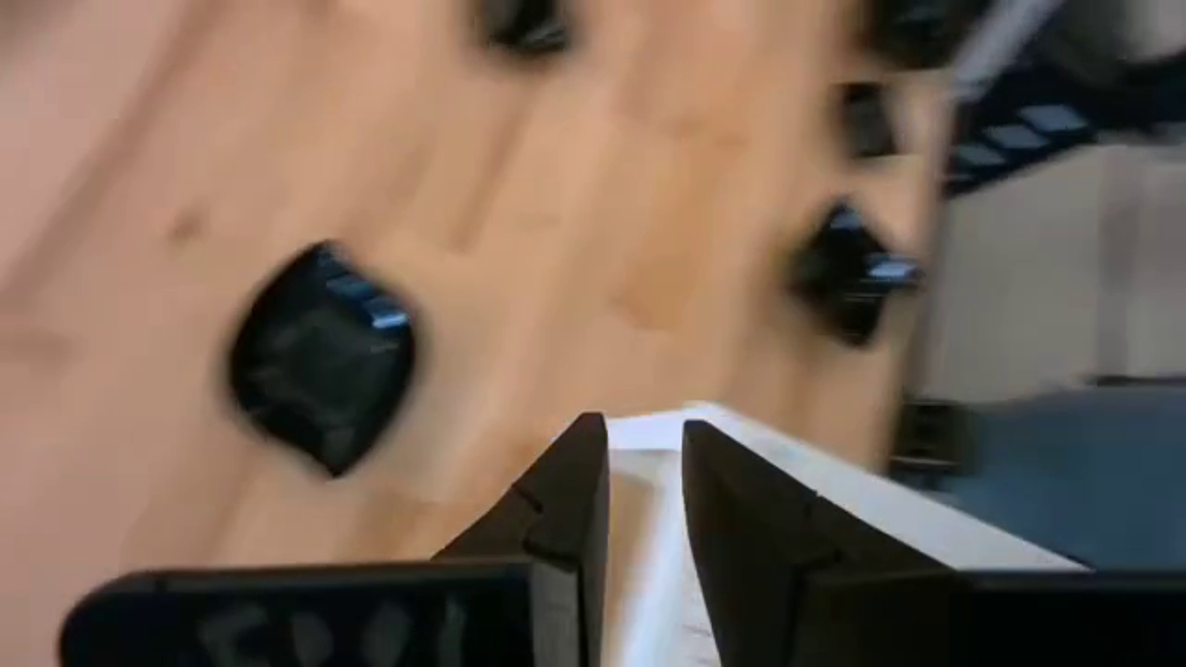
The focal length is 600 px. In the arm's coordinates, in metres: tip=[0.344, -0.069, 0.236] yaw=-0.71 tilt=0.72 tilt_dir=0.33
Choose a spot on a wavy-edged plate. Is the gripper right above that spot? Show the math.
Wavy-edged plate: pixel (319, 356)
Spot straight below the gripper: (440, 479)
Offset right in the image: about -0.062 m
Offset up in the image: about 0.056 m
Image right, in the arm's axes = (cos(yaw), sin(yaw)) = (cos(-0.71), sin(-0.71)) = (0.758, -0.652)
Image up, in the arm's axes = (-sin(yaw), cos(yaw)) = (0.652, 0.758)
Move = offset right * image right + offset up * image up = -0.062 * (0.758, -0.652) + 0.056 * (0.652, 0.758) = (-0.010, 0.083) m
Goal = tip + move = (0.344, -0.069) + (-0.010, 0.083) = (0.334, 0.014) m
Length of the move = sqrt((-0.010)^2 + 0.083^2) = 0.084 m
Lined up (within 0.02 m)? 0.084 >= 0.02, so no
